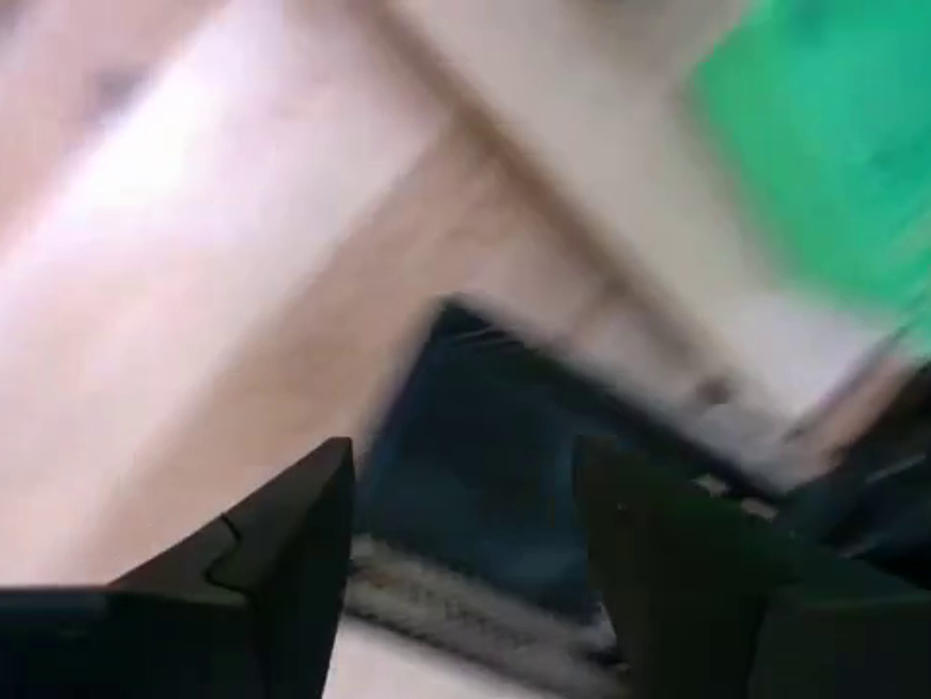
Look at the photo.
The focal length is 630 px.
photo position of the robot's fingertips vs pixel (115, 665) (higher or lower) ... higher
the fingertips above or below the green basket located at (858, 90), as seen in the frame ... below
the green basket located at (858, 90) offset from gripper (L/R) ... right by 15.9 cm
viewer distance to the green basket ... 23.2 cm
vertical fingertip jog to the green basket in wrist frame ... up by 7.0 cm
